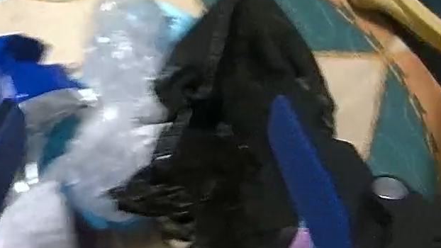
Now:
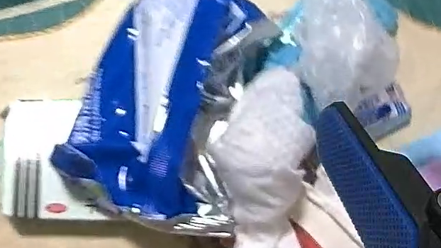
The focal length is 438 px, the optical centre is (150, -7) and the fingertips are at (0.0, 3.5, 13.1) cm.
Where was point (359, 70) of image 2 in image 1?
[138, 162]
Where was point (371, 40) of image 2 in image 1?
[156, 118]
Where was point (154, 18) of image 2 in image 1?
out of view
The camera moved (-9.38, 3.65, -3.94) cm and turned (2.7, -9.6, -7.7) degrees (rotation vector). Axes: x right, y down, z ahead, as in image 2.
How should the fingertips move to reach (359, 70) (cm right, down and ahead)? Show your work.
Match in image 1: (138, 162)
Lens distortion: too large to triangulate
Depth ~ 21.1 cm
Right of the camera ~ 11.1 cm
Down from the camera ~ 4.1 cm
Offset = (right, down, depth) - fingertips = (11.1, 4.1, 21.1) - (0.0, 3.5, 13.1) = (11.1, 0.6, 8.0) cm
Between the fingers? no
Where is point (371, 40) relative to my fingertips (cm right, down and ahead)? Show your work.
Match in image 1: (156, 118)
Lens distortion: too large to triangulate
Depth ~ 21.5 cm
Right of the camera ~ 11.9 cm
Down from the camera ~ 2.5 cm
Offset = (right, down, depth) - fingertips = (11.9, 2.5, 21.5) - (0.0, 3.5, 13.1) = (11.9, -1.0, 8.4) cm
Between the fingers? no
